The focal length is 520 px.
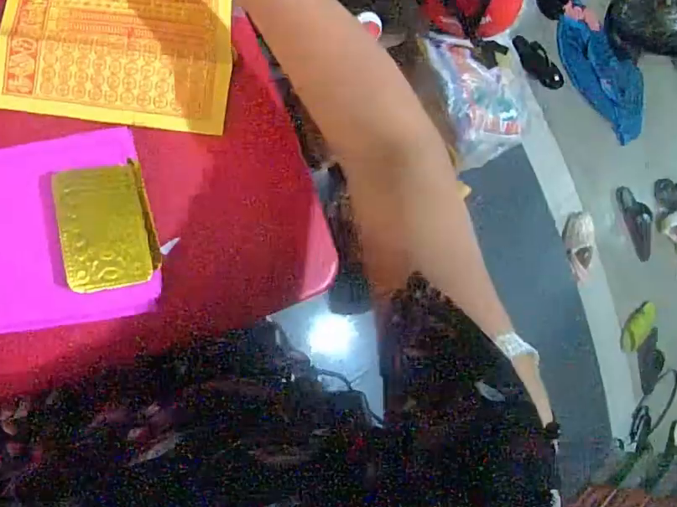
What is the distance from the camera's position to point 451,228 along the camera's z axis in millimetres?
337

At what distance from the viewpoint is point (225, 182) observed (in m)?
0.420

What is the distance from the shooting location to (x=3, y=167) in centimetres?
33.6

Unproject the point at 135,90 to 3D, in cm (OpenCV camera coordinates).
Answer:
(-16.5, -13.5, 38.7)

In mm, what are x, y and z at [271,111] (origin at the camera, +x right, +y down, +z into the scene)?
(-57, -124, 442)

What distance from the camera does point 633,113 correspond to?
5.714 feet

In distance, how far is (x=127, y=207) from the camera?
364 millimetres

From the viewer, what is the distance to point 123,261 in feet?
1.184

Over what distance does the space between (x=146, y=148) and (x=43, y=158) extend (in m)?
0.087

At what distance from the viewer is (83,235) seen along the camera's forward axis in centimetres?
34.1

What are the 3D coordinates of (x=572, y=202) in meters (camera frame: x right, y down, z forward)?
(0.745, -0.126, 1.501)

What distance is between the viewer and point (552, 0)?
153.8 cm

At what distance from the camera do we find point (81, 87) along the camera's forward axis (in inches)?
14.51
